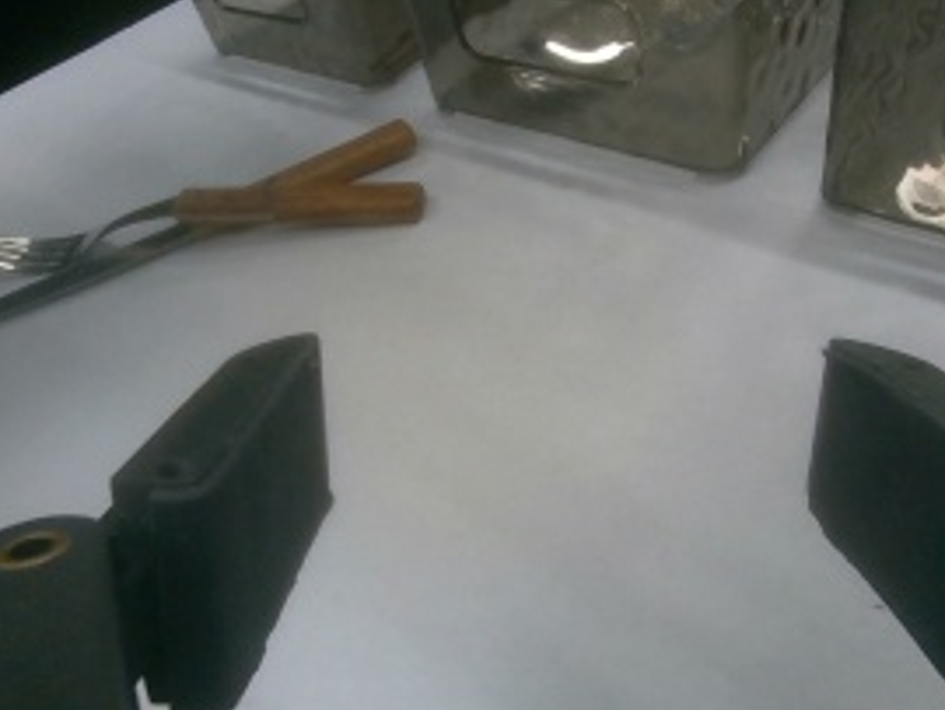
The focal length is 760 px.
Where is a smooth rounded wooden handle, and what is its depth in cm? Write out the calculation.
Position in the image: (334, 204)
Endpoints: (176, 204), (421, 204)
Apparent size = 421 - 176 = 245 px
Actual size ≈ 9.8 cm
Depth = focal length × actual size / apparent size = 760 × 9.8 / 245 = 30.4 cm
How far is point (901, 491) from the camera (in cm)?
7.9
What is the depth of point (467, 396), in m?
0.22
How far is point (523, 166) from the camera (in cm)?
30.1
